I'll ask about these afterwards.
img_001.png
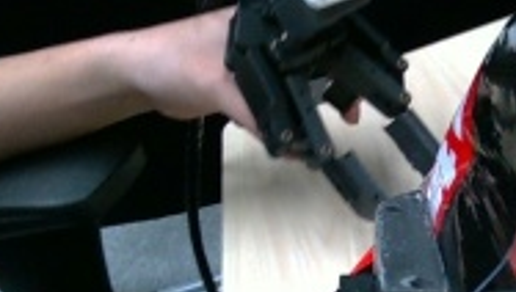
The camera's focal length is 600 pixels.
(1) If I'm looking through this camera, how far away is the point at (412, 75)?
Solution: 0.495 meters
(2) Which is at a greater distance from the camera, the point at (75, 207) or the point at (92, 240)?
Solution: the point at (92, 240)
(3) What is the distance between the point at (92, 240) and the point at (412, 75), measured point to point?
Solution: 0.286 meters
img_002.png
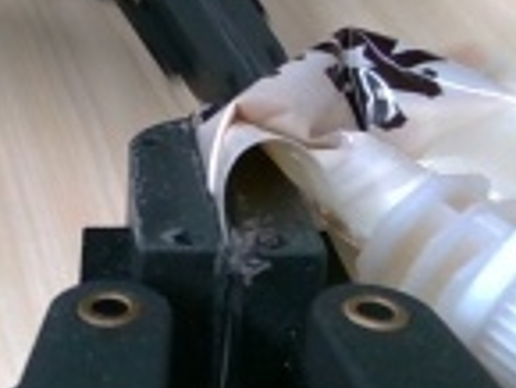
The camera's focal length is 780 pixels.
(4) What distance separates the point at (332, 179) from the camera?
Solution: 0.098 meters
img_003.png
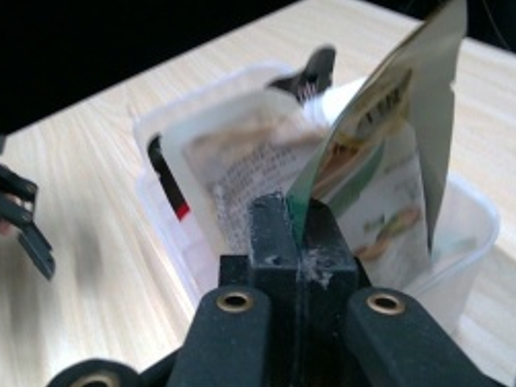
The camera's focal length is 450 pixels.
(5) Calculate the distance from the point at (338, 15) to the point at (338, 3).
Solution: 0.041 meters
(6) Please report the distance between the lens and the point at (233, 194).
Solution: 0.203 meters
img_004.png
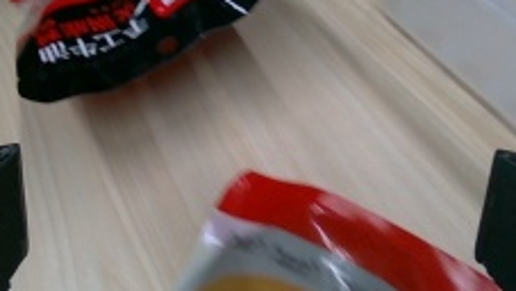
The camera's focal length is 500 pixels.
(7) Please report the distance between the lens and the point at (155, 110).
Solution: 0.219 meters
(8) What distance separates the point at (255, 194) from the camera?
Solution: 0.175 meters
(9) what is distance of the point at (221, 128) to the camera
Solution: 0.210 meters
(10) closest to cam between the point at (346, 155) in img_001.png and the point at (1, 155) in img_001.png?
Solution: the point at (346, 155) in img_001.png
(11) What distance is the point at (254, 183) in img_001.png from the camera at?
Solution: 0.446 meters
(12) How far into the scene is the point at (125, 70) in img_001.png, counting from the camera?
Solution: 0.379 meters
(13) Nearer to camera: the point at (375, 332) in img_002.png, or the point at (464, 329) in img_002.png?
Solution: the point at (375, 332) in img_002.png
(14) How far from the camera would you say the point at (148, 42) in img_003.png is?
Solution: 1.030 meters
